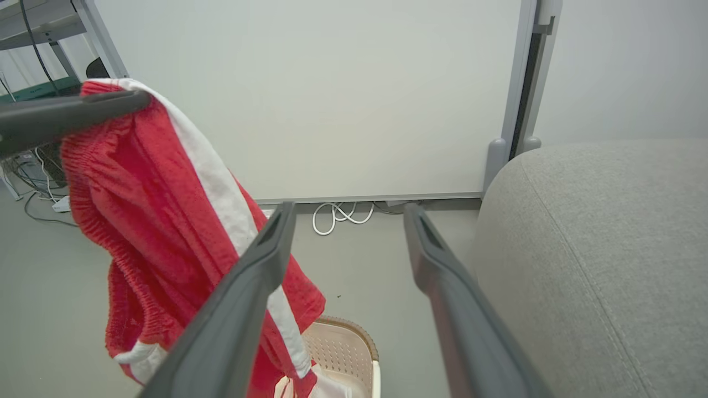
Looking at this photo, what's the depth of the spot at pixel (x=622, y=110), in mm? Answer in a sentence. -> The spot at pixel (x=622, y=110) is at a depth of 582 mm.
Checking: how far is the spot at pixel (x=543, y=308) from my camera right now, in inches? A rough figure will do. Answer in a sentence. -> Relative to the camera, the spot at pixel (x=543, y=308) sits at a depth of 10 in.
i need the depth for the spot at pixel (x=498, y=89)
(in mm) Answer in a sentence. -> The distance from the camera to the spot at pixel (x=498, y=89) is 605 mm.
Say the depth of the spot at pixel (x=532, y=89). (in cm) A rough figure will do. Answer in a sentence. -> In camera coordinates, the spot at pixel (x=532, y=89) has a depth of 59 cm.
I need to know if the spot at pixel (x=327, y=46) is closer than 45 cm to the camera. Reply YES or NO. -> NO
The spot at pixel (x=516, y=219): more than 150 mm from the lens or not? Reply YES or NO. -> YES
